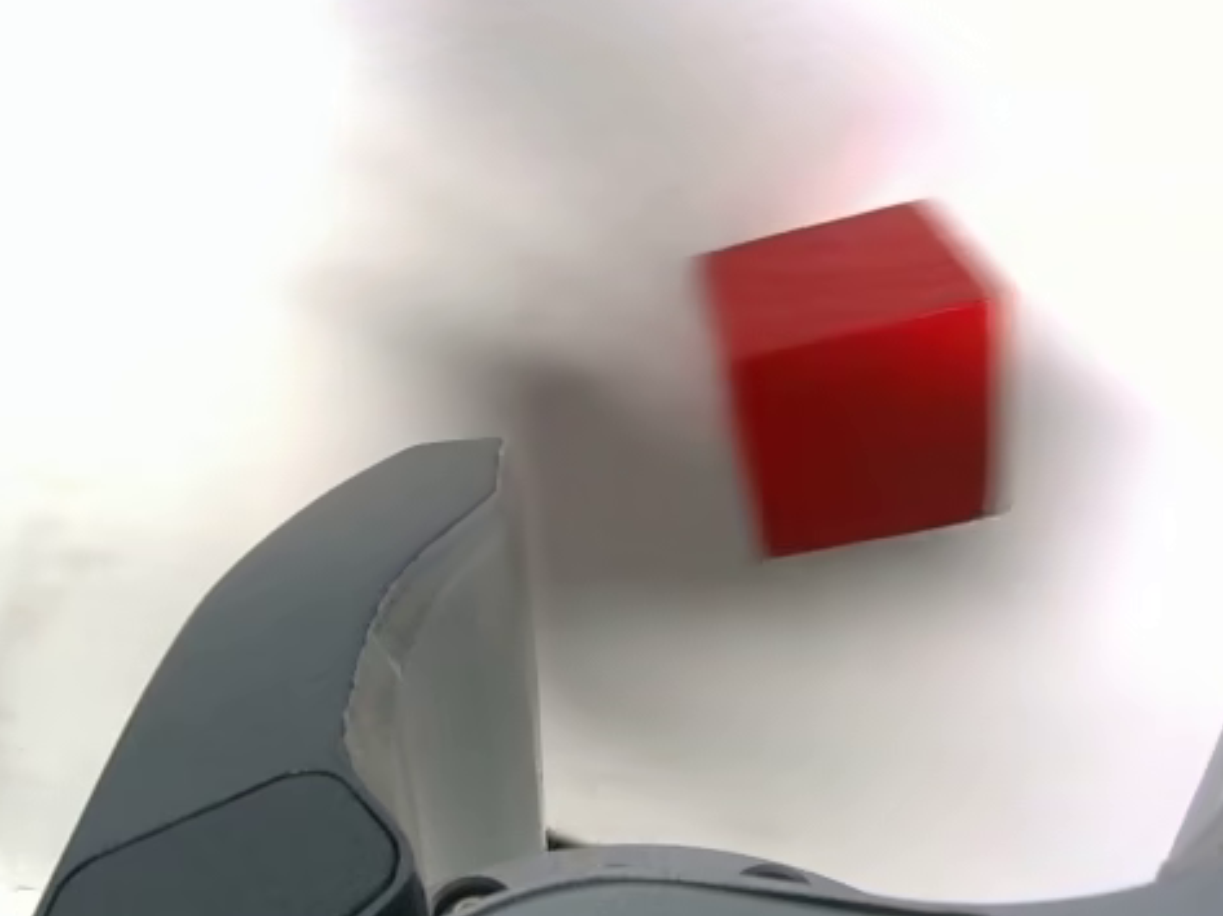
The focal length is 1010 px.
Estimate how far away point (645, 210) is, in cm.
17.7
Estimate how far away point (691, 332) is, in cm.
19.1
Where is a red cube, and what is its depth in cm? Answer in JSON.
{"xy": [857, 327], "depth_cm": 14.1}
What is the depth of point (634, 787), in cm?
27.1
